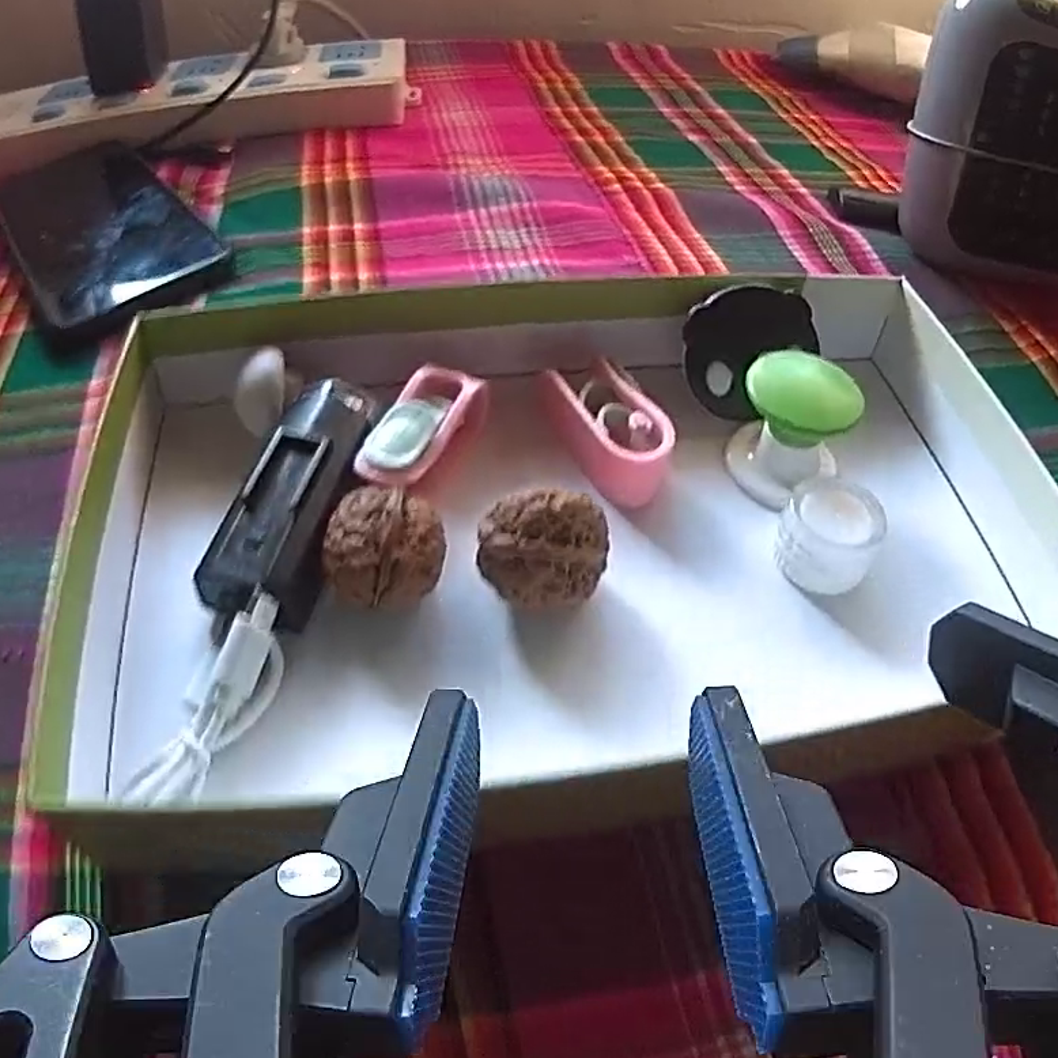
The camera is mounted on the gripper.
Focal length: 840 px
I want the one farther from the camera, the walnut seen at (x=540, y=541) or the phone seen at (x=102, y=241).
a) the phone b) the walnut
a)
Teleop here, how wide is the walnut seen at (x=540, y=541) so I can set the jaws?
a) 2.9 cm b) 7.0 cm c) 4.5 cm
a)
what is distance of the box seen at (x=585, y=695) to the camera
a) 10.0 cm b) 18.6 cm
b)
